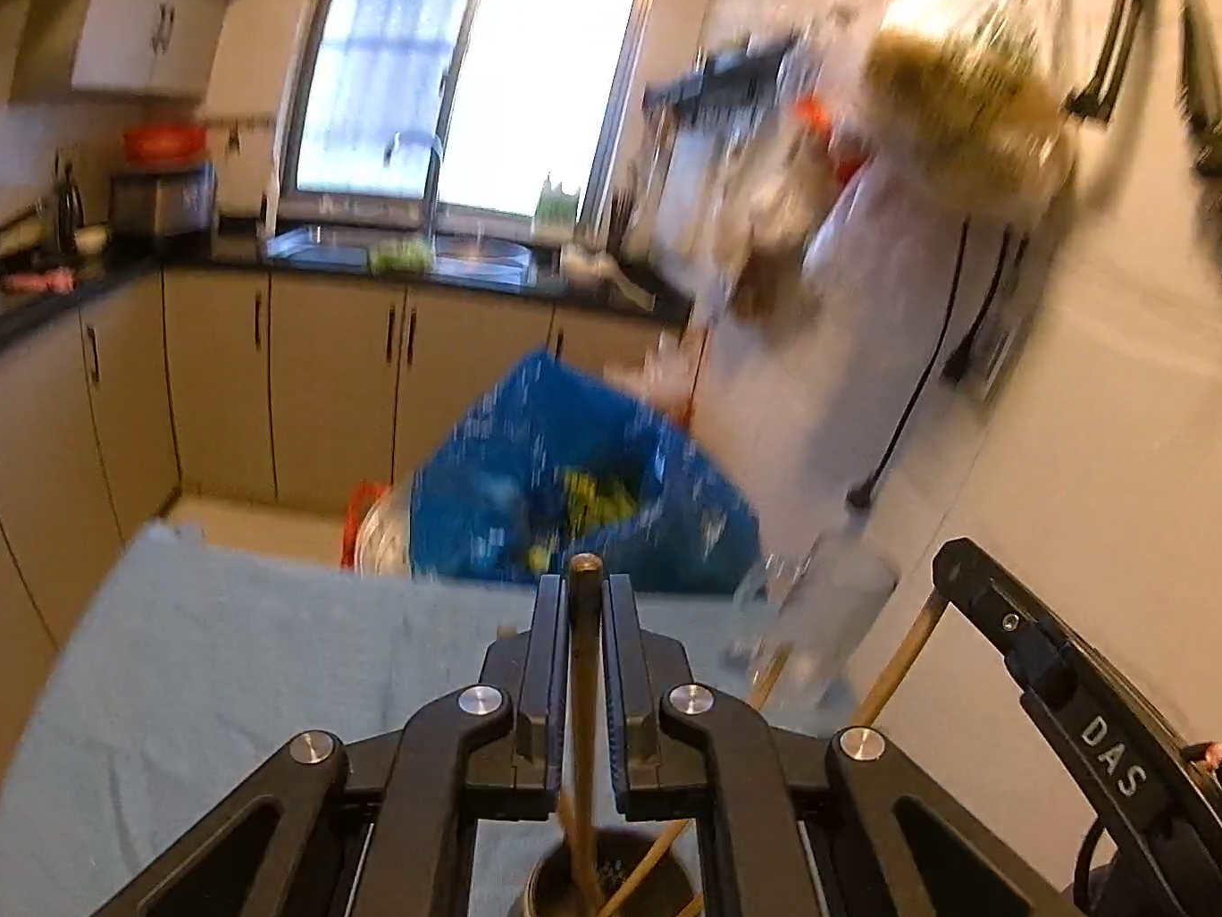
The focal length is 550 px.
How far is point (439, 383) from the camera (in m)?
1.37
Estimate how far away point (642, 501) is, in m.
0.66
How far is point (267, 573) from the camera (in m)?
0.43
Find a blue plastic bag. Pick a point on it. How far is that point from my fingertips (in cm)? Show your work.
Where the fingertips would meet: pixel (583, 592), depth ≈ 13.1 cm
Blue plastic bag: pixel (487, 496), depth ≈ 69.8 cm
Ahead = object depth - fingertip depth = 69.8 - 13.1 = 56.7 cm
Right of the fingertips ≈ -12.5 cm
Down from the fingertips ≈ 2.6 cm
Distance = √(ahead² + right² + down²) = √(56.7² + (-12.5)² + 2.6²) = 58.1 cm
